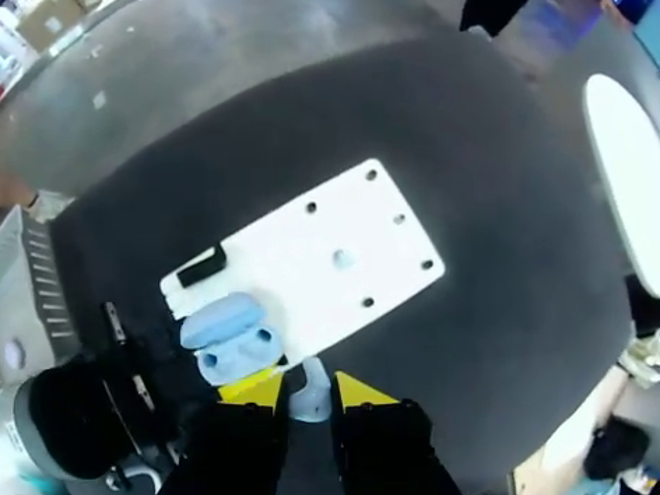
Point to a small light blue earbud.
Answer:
[308, 397]

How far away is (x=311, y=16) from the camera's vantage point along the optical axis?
1.249m

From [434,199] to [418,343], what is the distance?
170 mm

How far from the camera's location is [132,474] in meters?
0.250

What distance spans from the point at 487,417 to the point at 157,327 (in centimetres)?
42.6

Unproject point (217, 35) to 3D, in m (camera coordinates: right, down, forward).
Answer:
(-0.592, -1.169, 1.221)

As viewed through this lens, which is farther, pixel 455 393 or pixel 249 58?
pixel 249 58

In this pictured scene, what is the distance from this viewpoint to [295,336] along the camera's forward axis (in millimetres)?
302

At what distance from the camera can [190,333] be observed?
0.132 meters

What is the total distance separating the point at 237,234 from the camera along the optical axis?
1.051 feet

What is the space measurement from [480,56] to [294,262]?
0.469 metres

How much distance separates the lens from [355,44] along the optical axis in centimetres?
120.7

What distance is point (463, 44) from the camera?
0.392 meters

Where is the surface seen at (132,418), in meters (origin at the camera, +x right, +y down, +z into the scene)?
(-0.132, 0.112, 0.140)

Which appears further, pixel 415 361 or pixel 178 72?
pixel 178 72

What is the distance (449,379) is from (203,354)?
0.922 feet

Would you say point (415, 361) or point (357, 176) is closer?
point (415, 361)

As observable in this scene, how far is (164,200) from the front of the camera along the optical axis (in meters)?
0.328

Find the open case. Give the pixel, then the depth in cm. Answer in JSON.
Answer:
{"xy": [230, 337], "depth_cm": 14.4}
